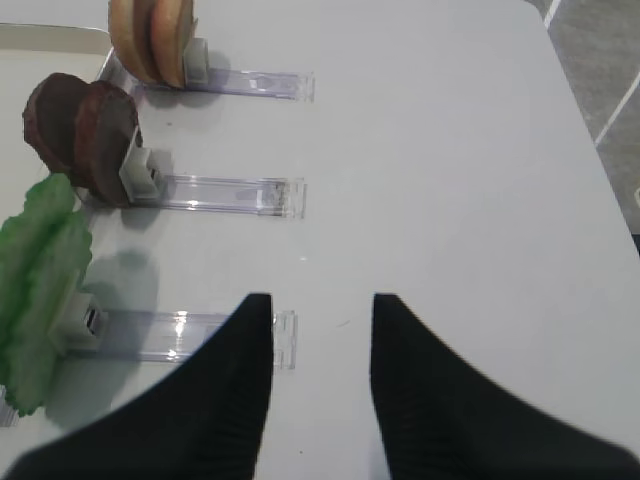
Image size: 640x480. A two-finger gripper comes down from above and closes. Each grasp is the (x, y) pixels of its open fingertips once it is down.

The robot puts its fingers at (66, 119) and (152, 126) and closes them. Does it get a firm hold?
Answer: Yes

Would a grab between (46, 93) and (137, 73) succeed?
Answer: No

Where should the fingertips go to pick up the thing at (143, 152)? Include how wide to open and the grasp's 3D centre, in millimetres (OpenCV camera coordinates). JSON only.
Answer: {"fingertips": [[71, 121], [143, 144]], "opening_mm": 59, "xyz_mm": [-156, -66, 355]}

